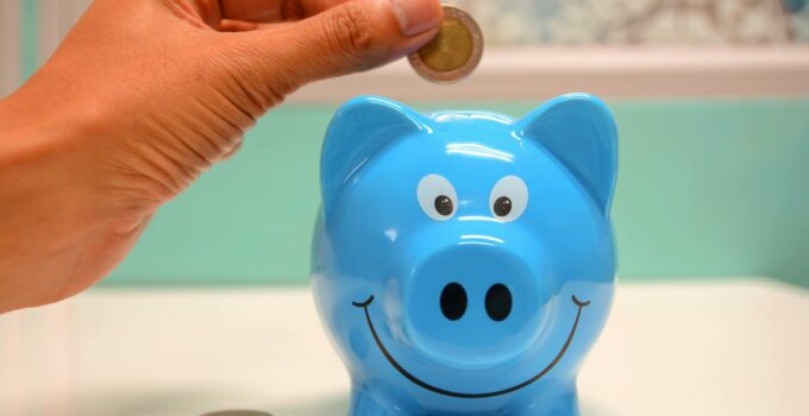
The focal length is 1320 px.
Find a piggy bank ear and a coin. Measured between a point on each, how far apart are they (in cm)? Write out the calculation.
Piggy bank ear: pixel (578, 140), depth ≈ 42.6 cm
Coin: pixel (450, 49), depth ≈ 46.9 cm
Difference across the image ≈ 5.3 cm
Depth difference = 46.9 - 42.6 = 4.3 cm
Straight-line distance = √(difference across the image² + depth difference²) = √(5.3² + 4.3²) = 6.8 cm
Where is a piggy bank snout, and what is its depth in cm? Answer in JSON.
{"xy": [472, 306], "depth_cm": 39.5}
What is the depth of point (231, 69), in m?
0.442
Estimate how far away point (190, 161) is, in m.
0.465
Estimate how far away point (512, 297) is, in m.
0.396
